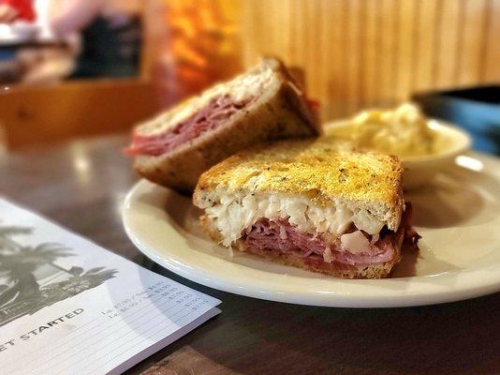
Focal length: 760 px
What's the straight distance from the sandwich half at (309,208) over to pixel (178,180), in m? 0.124
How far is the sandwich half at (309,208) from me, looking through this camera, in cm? 38.0
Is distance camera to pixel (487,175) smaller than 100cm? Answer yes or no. Yes.
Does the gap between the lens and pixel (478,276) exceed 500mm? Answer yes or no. No.
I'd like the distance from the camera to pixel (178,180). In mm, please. 479
